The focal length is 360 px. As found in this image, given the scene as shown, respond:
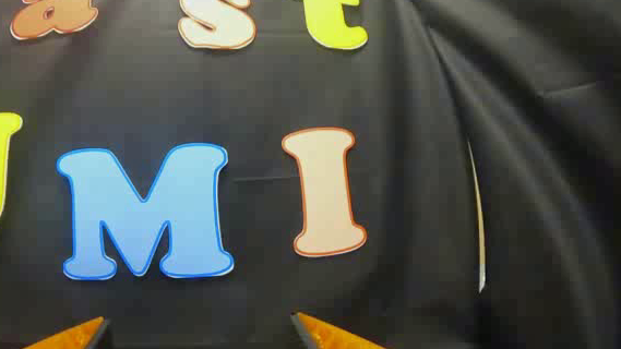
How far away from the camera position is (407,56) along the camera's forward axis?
1012 millimetres

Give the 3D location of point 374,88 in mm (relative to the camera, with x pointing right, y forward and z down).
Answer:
(194, 966, -268)

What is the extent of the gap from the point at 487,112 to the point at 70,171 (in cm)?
104.5

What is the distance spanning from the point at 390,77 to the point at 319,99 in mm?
264

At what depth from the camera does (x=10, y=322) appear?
489mm

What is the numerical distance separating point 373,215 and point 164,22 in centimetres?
77.7

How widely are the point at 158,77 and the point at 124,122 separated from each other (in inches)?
6.00

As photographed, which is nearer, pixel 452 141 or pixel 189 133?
pixel 189 133

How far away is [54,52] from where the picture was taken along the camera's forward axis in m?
0.644

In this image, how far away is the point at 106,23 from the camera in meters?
0.720

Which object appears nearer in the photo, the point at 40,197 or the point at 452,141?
the point at 40,197

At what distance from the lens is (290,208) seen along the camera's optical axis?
792 mm

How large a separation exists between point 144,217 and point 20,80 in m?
0.501

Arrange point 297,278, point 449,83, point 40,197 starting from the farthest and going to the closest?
1. point 449,83
2. point 297,278
3. point 40,197

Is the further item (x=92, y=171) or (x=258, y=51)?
(x=258, y=51)

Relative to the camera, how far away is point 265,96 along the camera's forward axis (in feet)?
2.741

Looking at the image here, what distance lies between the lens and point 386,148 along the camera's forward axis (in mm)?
921

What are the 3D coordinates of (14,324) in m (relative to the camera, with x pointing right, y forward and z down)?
(-0.606, 0.493, 0.390)

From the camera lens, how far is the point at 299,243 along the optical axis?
0.779m

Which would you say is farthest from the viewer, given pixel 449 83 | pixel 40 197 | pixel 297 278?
pixel 449 83

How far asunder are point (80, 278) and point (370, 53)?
3.363ft

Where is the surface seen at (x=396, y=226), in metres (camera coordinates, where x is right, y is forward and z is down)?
(0.229, 0.884, 0.146)

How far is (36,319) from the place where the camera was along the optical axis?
20.50 inches
